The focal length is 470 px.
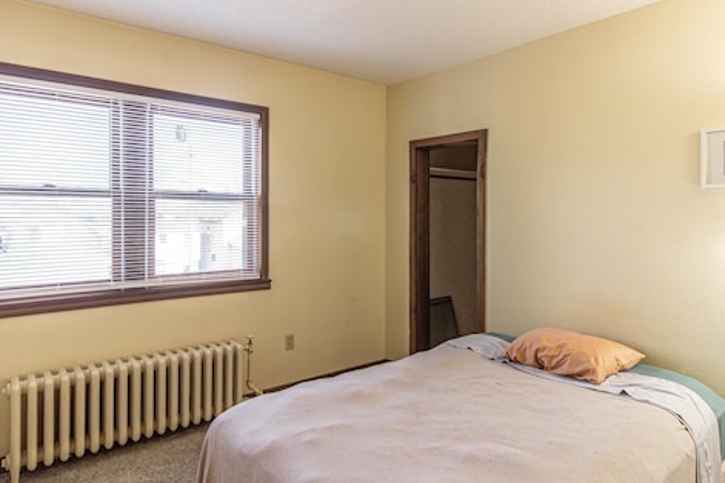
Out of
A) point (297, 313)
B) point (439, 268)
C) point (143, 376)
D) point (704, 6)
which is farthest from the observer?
point (439, 268)

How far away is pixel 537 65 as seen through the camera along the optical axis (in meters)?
2.97

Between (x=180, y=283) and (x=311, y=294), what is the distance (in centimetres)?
101

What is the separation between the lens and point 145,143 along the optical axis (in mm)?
2949

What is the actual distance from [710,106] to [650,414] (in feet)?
5.02

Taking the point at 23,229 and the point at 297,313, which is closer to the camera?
the point at 23,229

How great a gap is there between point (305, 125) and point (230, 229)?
100 cm

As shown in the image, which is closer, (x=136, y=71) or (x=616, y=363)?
(x=616, y=363)

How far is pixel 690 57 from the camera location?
231cm

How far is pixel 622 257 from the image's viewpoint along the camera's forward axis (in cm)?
261

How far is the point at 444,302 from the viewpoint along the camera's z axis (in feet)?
14.9

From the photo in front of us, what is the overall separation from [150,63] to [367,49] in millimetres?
1387

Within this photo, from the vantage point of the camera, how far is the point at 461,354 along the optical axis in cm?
274

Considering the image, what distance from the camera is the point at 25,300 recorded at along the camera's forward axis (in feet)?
8.52

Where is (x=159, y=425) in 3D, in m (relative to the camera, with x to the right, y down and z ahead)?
(-1.20, 1.09, 2.84)

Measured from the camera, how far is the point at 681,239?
7.78ft

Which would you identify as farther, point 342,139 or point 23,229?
point 342,139

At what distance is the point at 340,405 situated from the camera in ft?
6.57

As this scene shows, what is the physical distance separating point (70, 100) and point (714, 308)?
11.8ft

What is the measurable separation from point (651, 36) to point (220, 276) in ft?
9.82

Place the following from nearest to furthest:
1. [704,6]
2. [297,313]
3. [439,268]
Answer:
[704,6] < [297,313] < [439,268]

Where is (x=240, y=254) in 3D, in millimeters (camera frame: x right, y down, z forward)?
(-869, 92, 3406)

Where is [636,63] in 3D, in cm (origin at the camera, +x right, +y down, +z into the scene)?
(151, -98, 251)
